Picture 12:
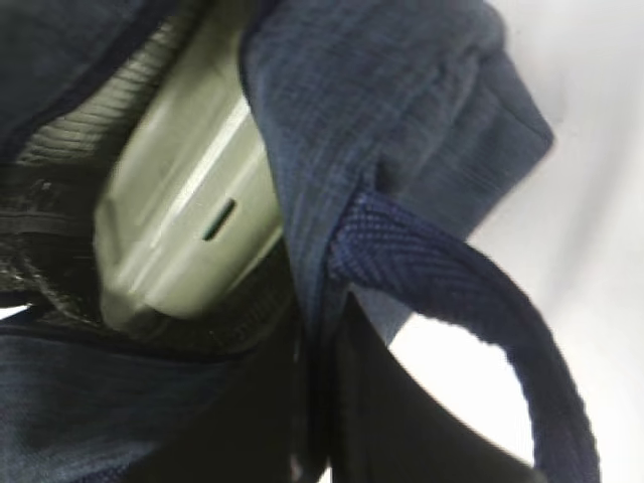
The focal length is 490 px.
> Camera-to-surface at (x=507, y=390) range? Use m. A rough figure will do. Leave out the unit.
0.27
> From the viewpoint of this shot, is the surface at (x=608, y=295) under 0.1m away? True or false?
false
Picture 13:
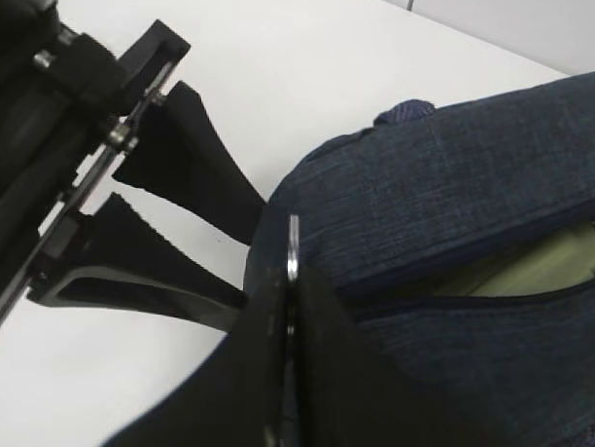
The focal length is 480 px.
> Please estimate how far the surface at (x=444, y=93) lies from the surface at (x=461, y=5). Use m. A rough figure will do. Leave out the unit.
0.15
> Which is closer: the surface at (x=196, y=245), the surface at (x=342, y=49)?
surface at (x=196, y=245)
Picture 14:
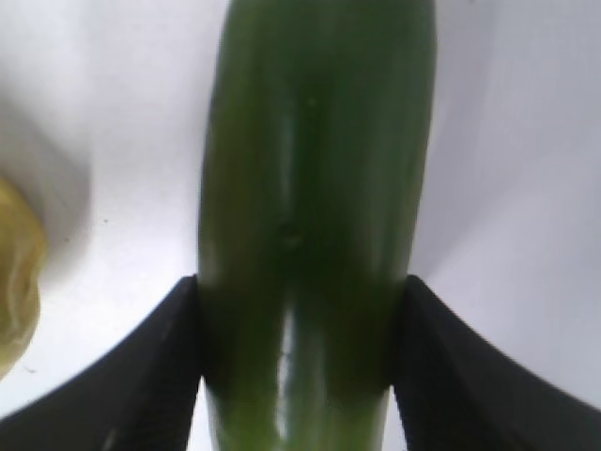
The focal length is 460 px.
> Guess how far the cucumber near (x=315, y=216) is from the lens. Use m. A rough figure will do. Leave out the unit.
0.09
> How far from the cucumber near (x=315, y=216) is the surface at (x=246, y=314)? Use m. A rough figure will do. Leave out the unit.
0.03
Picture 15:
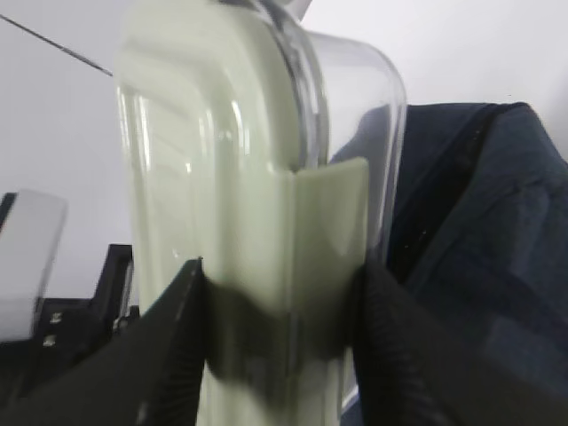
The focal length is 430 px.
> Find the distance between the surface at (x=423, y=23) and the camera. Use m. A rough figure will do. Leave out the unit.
0.54
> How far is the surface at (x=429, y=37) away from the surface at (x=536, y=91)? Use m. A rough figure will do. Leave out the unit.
0.18
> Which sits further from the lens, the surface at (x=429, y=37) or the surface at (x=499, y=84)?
surface at (x=429, y=37)
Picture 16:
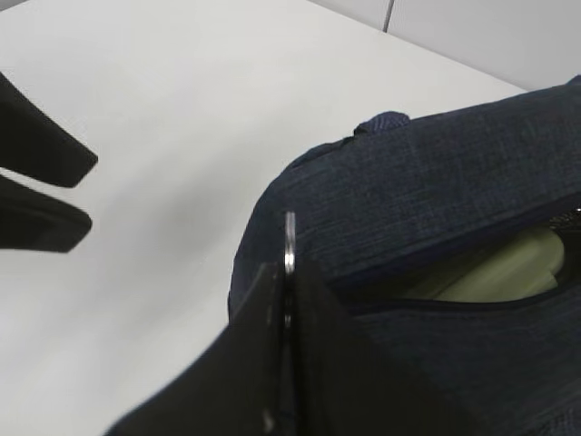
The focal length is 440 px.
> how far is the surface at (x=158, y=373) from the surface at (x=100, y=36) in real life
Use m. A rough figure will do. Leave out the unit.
0.53
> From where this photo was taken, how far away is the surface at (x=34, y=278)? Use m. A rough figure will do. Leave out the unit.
0.39
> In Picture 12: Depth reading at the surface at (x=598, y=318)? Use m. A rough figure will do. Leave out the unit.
0.26
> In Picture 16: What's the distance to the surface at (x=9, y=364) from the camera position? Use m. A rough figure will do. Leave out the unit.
0.34
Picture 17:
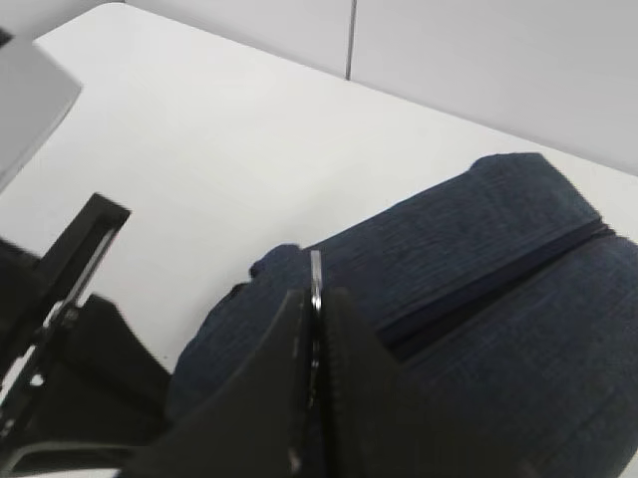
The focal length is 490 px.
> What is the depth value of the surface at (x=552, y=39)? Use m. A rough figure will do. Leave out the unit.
0.51
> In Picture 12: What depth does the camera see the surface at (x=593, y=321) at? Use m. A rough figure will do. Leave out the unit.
0.26
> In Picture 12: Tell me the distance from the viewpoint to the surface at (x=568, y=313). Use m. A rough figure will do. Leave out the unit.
0.26
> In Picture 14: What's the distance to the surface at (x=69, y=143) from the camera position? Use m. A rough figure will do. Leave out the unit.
0.13
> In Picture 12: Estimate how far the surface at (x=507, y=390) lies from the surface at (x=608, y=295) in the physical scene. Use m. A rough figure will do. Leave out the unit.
0.07
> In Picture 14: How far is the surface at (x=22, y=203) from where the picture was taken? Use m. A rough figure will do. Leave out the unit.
0.13
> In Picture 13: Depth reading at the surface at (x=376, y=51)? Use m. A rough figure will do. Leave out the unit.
0.59
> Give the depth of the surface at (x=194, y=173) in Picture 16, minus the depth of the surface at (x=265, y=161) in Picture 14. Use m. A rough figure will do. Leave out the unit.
0.39
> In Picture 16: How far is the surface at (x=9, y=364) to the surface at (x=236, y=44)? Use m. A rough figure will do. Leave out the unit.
0.48
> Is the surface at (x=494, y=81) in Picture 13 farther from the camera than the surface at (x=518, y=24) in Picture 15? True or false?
true
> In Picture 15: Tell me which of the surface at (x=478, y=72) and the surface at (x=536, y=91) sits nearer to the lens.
surface at (x=536, y=91)
